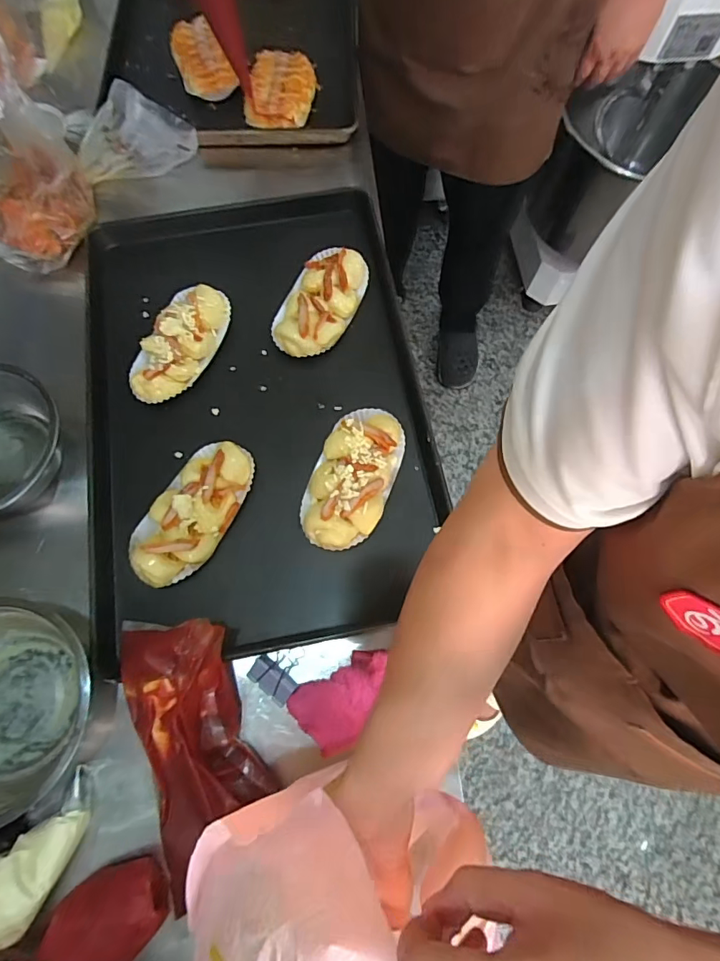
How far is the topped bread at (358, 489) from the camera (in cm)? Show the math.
Endpoints: (378, 409), (325, 550)
True size ≈ 17.2 cm
Apparent size = √((378 − 325)² + (550 − 409)²) = 151 px
Focal length ≈ 470 px
Distance = focal length × true size ÷ apparent size = 470 × 17.2 ÷ 151 = 53.5 cm
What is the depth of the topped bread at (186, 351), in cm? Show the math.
Endpoints: (215, 288), (142, 403)
True size ≈ 17.2 cm
Apparent size = √((215 − 142)² + (403 − 288)²) = 136 px
Distance = focal length × true size ÷ apparent size = 470 × 17.2 ÷ 136 = 59.4 cm
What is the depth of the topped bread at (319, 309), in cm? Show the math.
Endpoints: (353, 249), (291, 357)
True size ≈ 16.3 cm
Apparent size = √((353 − 291)² + (357 − 249)²) = 125 px
Distance = focal length × true size ÷ apparent size = 470 × 16.3 ÷ 125 = 61.3 cm
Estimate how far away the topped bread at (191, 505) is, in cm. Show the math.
Endpoints: (241, 446), (145, 584)
True size ≈ 18.8 cm
Apparent size = √((241 − 145)² + (584 − 446)²) = 168 px
Distance = focal length × true size ÷ apparent size = 470 × 18.8 ÷ 168 = 52.6 cm
